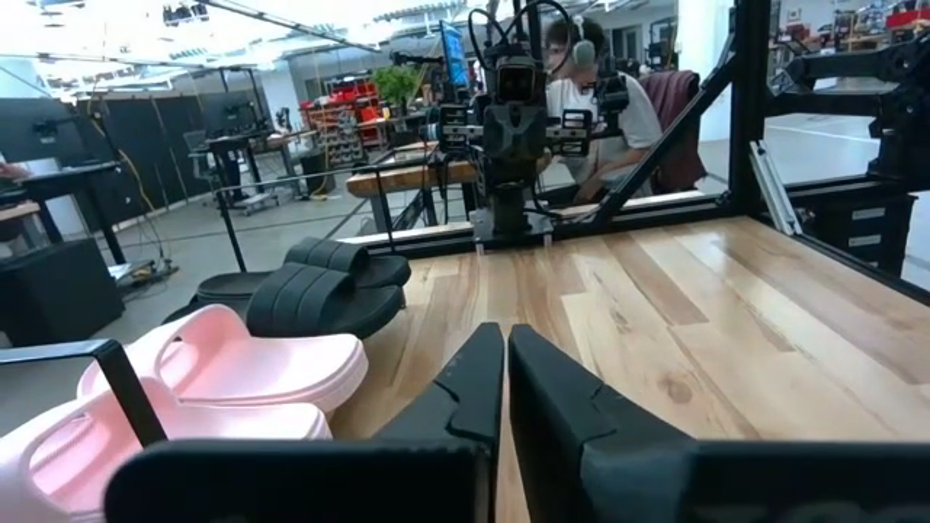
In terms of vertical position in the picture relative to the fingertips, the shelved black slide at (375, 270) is further up.
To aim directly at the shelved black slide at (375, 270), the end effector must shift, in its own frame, down.
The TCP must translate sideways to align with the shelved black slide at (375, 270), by 11.6 centimetres to the left.
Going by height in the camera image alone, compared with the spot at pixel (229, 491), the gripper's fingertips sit higher.
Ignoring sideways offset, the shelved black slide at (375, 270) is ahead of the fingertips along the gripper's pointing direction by 40.2 centimetres.
